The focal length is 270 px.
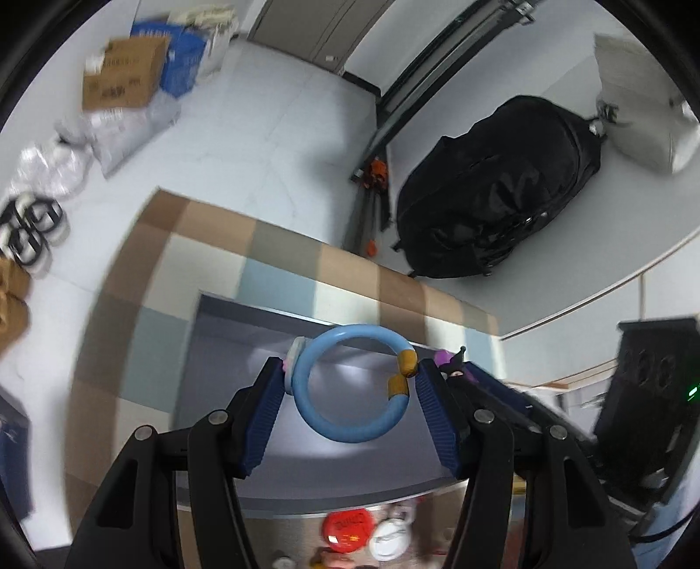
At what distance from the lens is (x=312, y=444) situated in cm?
16.1

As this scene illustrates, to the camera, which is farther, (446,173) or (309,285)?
(446,173)

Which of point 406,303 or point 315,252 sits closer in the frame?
point 315,252

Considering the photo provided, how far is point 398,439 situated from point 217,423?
0.17m

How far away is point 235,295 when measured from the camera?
182 mm

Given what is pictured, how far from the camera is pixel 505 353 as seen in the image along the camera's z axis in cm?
53.7

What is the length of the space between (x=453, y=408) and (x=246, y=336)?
0.12 metres

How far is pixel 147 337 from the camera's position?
0.13 meters

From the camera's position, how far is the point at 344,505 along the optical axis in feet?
0.34

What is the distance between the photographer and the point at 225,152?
757mm

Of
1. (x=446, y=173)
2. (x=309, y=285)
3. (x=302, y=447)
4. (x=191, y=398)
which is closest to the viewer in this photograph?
(x=191, y=398)

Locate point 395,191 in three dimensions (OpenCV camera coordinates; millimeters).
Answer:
(181, -415, 982)

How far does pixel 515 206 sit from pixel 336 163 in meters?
0.87

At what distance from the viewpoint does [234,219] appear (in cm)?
20.4

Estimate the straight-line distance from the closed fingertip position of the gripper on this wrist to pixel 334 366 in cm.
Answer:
6.6

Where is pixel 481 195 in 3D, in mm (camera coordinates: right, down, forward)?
(213, -165, 373)

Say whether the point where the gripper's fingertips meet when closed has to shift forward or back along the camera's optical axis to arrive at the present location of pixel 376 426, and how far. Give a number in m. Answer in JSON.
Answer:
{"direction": "back", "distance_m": 0.028}

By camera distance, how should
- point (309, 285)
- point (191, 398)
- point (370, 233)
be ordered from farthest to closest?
point (370, 233)
point (309, 285)
point (191, 398)

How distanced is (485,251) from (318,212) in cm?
59.0

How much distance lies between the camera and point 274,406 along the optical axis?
9.4 centimetres

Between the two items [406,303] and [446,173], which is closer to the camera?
[406,303]

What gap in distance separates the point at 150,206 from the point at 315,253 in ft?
0.50

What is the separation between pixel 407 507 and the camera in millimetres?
161

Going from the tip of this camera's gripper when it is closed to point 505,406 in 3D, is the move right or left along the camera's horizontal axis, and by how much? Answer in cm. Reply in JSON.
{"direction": "right", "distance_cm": 6.9}

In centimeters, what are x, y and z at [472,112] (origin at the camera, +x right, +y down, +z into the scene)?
(40.5, -61.0, 65.9)

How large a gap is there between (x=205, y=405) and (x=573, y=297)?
493mm

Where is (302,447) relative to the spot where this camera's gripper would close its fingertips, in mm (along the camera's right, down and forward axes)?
(-31, 63, 27)
